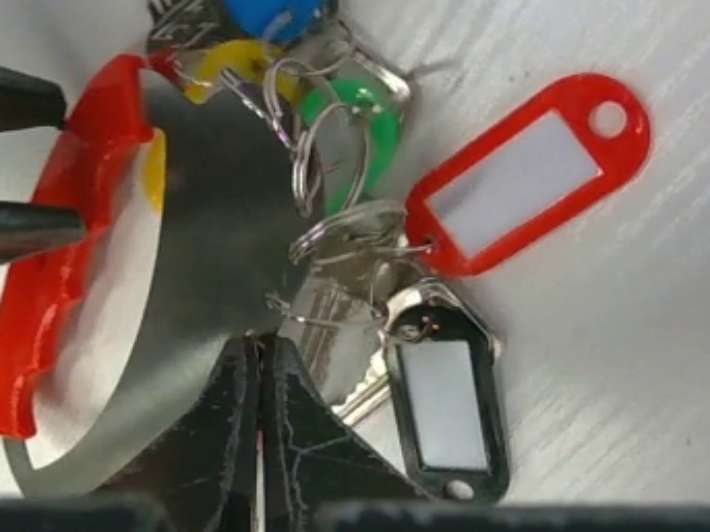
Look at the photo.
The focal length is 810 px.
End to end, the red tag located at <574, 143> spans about 45 millimetres.
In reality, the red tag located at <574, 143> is 22 millimetres wide.
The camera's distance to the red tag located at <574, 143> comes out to 143 millimetres.
